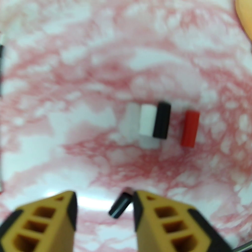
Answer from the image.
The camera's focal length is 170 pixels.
The hand-frame displacement from the fingertips to the small black pen cap at (119, 205) is 13 millimeters to the right, 69 millimeters down and 39 millimeters forward.
The lateral offset of the white cap at (146, 120) from the gripper fingertips is 40 millimeters to the right.
To face the red cap at (190, 129) head-on, the hand should translate 85 millimeters to the right and 6 millimeters up.
In the gripper's forward direction, the gap from the tips to the red cap at (190, 129) measures 72 millimeters.
The along-axis distance from the fingertips to the white cap at (146, 120) works out to 87 millimeters.
